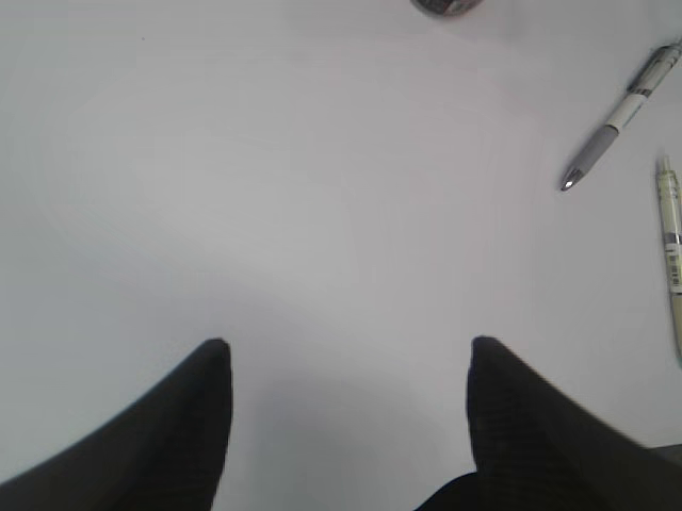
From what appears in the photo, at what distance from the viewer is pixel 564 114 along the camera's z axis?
0.34 m

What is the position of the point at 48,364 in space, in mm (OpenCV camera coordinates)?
(-152, 66, 275)

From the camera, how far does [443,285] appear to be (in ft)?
1.05

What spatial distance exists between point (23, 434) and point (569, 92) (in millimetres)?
376

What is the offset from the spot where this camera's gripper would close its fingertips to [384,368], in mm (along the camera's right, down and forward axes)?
(23, 46, 189)

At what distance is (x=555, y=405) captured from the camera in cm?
8.8

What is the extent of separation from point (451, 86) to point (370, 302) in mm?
145

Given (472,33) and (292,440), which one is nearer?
(292,440)

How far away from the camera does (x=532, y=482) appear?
86mm

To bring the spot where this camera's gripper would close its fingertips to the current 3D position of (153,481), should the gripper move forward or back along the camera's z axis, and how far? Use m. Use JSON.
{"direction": "back", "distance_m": 0.045}

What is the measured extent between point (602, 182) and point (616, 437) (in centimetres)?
30.5

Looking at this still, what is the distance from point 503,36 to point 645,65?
0.10 m

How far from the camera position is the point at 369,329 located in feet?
1.02

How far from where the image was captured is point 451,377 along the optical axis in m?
0.32

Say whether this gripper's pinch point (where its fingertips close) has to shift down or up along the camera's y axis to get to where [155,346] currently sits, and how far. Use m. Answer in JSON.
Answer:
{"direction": "down", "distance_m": 0.027}

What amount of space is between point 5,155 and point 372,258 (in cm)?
20.5

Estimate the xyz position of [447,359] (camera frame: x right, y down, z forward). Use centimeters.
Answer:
(6.4, 7.3, 31.8)

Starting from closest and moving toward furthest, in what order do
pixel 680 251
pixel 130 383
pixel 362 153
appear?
1. pixel 130 383
2. pixel 362 153
3. pixel 680 251

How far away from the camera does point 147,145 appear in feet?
0.96

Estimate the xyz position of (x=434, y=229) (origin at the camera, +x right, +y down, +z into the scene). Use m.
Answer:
(0.057, -0.005, 0.322)

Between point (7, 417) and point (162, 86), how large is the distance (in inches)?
7.54

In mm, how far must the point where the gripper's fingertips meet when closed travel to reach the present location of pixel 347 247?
192

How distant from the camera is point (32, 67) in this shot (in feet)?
0.93

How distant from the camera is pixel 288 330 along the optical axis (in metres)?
0.30

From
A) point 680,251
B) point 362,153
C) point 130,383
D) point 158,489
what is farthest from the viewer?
point 680,251

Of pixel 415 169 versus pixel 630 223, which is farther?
pixel 630 223

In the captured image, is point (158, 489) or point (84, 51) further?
point (84, 51)
